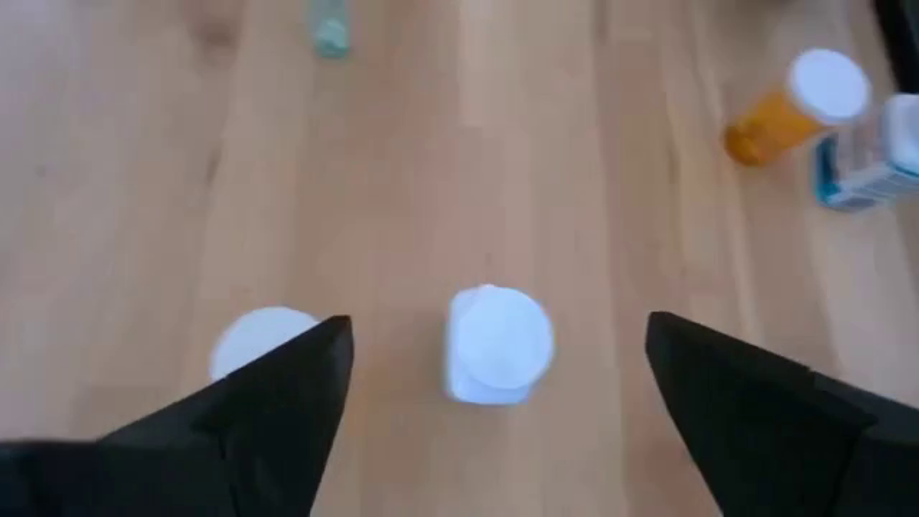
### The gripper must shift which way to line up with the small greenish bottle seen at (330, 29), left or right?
left

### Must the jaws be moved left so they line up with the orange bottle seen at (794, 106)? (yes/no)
no

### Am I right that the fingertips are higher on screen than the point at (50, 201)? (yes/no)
no

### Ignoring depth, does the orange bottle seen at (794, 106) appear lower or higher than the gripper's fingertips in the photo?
higher

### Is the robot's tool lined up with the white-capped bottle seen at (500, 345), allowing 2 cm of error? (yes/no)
no

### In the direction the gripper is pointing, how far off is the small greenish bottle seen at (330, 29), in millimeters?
approx. 224 mm

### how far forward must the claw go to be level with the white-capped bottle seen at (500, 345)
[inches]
approx. 2.3 in

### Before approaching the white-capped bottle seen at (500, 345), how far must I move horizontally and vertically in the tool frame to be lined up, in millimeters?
5 mm to the right; 38 mm down

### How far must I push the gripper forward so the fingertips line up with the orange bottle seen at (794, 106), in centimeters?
approx. 17.7 cm

